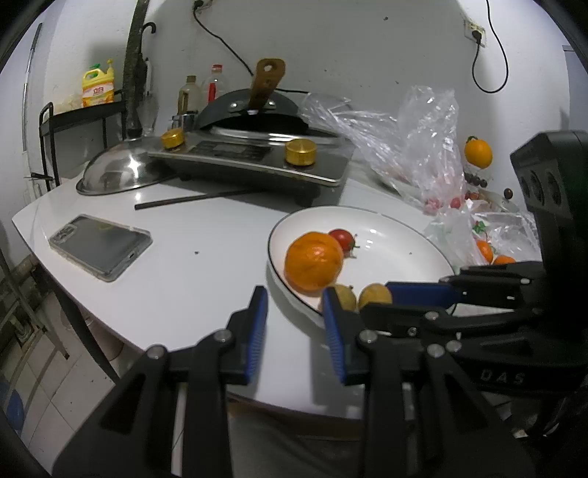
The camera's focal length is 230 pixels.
<question>If I add a logo on one half, which half makes it overlap the phone, left or right?</question>
<answer>Left.</answer>
<question>Suppose the phone and a cup placed at the exact middle of the image trade positions. Which way does the cup travel, right or left?</question>
<answer>Left.</answer>
